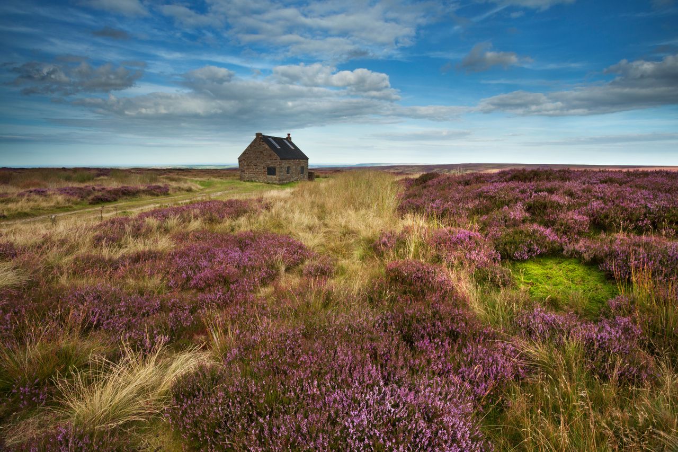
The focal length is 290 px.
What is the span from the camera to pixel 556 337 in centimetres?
286

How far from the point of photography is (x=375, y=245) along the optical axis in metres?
6.59

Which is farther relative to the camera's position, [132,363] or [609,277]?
[609,277]

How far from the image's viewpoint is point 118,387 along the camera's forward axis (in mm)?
2449

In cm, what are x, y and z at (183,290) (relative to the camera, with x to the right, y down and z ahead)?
(-265, 110, 495)

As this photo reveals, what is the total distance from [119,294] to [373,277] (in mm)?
3845

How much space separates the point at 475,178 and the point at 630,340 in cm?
917

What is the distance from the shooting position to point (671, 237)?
485 cm

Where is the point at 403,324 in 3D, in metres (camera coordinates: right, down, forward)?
(0.71, 1.09, 3.21)

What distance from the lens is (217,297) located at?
441cm

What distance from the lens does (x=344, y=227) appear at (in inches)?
359

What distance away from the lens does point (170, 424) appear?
7.41 feet

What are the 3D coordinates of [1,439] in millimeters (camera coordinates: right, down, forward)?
(-2401, 1520, 2062)

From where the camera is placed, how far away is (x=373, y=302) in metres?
3.97

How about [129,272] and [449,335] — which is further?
[129,272]

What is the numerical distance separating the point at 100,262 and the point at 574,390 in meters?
7.48

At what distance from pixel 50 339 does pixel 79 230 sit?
672 cm

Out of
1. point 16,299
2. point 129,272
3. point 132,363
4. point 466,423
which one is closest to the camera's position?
point 466,423

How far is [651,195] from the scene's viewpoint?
20.0 feet

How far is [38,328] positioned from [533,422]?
468 cm

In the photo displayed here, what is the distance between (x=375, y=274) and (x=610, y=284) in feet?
10.9

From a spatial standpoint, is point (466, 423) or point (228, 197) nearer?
point (466, 423)

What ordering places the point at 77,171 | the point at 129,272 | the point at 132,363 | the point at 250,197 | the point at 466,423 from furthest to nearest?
the point at 77,171 > the point at 250,197 > the point at 129,272 > the point at 132,363 > the point at 466,423
